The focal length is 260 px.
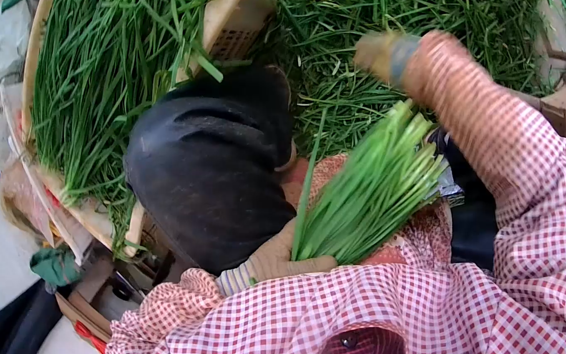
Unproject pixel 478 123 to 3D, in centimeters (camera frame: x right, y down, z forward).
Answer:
(18.9, -5.0, 19.2)

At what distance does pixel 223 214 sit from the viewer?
0.25 metres

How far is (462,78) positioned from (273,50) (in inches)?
18.36

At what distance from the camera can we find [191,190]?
0.23 meters

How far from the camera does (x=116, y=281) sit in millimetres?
919

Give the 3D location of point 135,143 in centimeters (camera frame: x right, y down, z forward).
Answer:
(-14.1, -2.9, 21.2)

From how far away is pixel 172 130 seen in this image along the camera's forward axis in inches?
8.16

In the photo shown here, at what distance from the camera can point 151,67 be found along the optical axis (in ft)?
1.05

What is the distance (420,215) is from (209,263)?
32.6cm

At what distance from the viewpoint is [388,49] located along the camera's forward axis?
0.832ft

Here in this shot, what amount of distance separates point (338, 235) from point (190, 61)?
0.26 metres

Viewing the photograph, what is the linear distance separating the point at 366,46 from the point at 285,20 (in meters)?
0.33

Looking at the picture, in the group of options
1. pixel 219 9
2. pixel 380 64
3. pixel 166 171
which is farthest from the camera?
pixel 380 64

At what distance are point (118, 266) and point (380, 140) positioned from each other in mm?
1157

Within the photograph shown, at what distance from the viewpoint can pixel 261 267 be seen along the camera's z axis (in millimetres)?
265

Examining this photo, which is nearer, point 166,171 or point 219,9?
point 166,171

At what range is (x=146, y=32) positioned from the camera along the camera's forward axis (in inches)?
11.11

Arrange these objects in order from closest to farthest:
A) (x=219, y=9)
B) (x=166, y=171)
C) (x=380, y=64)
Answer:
(x=166, y=171)
(x=219, y=9)
(x=380, y=64)

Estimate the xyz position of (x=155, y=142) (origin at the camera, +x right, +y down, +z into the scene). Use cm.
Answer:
(-11.3, -2.8, 20.4)

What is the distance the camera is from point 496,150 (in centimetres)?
18.4

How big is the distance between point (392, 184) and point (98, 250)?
1.20 meters

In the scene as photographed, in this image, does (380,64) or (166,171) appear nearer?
(166,171)
